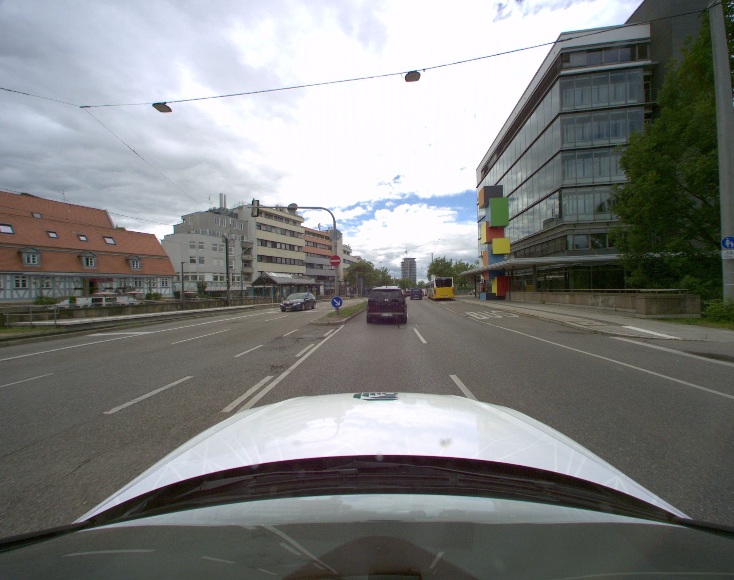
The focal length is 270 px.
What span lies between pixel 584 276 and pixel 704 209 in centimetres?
2107

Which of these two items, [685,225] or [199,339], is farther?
[685,225]

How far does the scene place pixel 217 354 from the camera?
6903 mm

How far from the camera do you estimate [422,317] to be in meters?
15.4

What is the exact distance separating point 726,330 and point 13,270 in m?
51.8

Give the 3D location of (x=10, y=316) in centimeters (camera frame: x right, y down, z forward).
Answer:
(-1920, 146, 1457)

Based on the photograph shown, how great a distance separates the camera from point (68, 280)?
32.2 m

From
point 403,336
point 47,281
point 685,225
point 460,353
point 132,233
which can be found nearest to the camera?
point 460,353

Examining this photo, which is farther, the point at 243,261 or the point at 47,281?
the point at 243,261

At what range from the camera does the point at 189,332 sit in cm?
1106

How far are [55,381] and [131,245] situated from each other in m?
46.8

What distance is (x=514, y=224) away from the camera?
34.5 m

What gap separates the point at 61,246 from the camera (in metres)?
33.2

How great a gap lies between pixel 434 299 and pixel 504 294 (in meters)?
11.2

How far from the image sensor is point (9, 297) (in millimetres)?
28310

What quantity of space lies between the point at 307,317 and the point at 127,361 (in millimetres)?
9978

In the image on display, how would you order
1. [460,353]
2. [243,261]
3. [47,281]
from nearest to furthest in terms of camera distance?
[460,353]
[47,281]
[243,261]

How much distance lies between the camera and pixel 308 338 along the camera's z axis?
29.1ft

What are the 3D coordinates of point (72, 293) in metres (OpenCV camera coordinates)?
(-35.37, 0.59, 32.37)

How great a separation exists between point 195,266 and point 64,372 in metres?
55.2

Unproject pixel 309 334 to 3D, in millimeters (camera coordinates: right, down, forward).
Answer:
(-2233, 1624, 9874)

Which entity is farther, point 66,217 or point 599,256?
point 66,217

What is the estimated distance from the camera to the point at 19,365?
6296 mm
